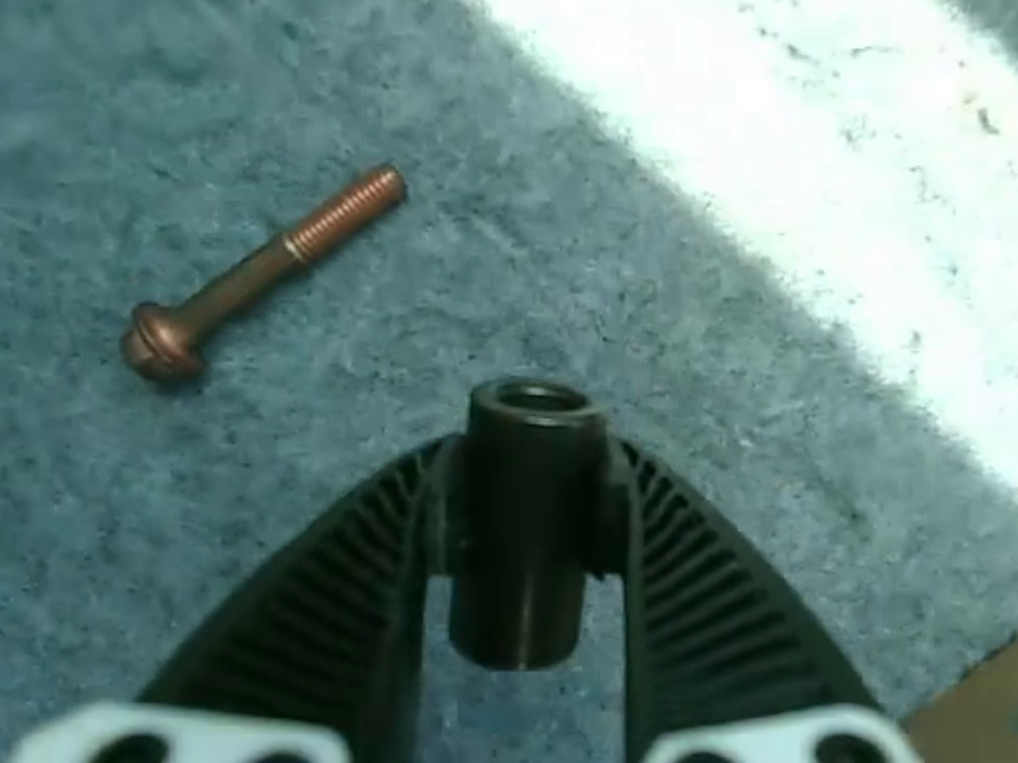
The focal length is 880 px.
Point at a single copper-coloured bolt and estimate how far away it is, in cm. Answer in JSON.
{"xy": [261, 273], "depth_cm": 20.3}
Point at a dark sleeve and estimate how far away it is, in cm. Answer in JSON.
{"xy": [524, 561], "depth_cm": 12.2}
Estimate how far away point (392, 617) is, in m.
0.092
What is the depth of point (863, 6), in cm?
20.1
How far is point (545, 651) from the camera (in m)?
0.126
